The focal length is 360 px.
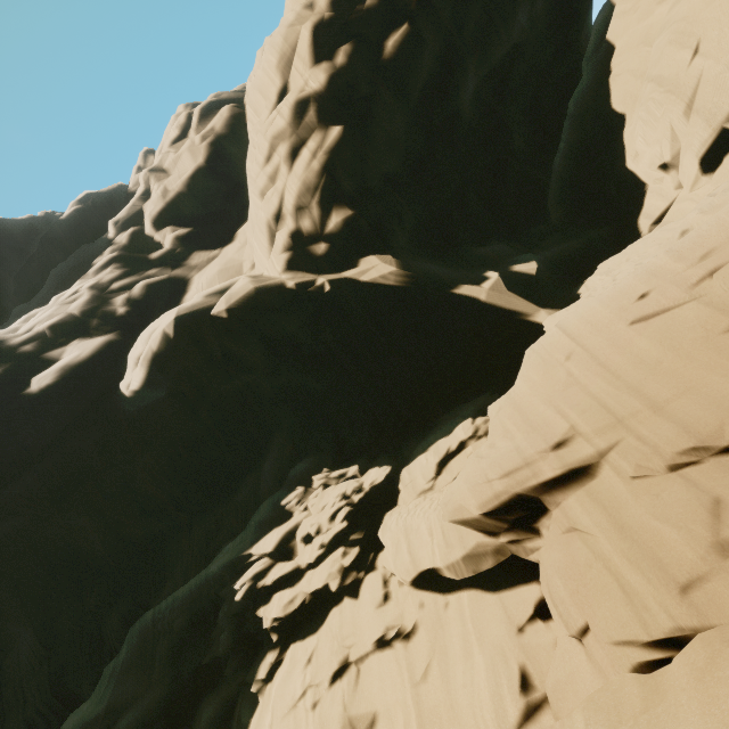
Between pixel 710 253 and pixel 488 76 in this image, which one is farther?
pixel 488 76

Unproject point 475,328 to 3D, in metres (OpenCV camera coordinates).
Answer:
(5.16, -1.67, 16.92)

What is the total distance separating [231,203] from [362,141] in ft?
67.6

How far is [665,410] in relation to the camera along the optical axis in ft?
25.7

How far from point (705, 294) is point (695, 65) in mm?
10083

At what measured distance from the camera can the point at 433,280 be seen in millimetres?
18062

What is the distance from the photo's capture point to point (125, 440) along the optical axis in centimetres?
2300

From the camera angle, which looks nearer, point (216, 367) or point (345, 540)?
point (345, 540)

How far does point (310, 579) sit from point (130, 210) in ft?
149

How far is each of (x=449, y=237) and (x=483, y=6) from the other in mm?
14499

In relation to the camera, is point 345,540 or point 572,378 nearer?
point 572,378

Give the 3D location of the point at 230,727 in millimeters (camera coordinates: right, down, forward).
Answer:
(-4633, 12558, 12617)

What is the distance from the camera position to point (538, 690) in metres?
7.75

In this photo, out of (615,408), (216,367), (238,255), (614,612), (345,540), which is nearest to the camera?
(614,612)

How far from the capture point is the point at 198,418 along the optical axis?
21766 mm

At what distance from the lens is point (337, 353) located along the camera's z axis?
20.5m

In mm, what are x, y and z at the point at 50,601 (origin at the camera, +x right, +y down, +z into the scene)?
(-19290, 14599, 22406)

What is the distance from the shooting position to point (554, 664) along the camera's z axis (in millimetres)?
7773

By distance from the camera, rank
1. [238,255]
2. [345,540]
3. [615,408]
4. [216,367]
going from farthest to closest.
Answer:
[238,255] → [216,367] → [345,540] → [615,408]

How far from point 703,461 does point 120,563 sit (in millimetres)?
27996

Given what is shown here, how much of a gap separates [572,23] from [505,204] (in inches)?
522

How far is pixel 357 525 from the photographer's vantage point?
1447 centimetres

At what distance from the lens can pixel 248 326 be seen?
65.4 feet
